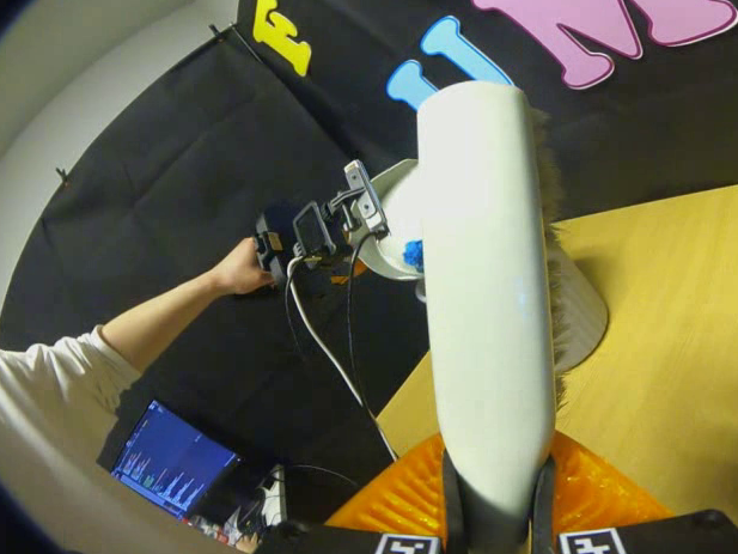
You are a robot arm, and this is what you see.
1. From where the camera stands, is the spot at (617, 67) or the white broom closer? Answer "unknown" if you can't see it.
white broom
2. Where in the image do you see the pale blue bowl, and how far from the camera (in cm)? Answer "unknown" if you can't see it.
unknown
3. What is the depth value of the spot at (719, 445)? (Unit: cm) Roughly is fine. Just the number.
22
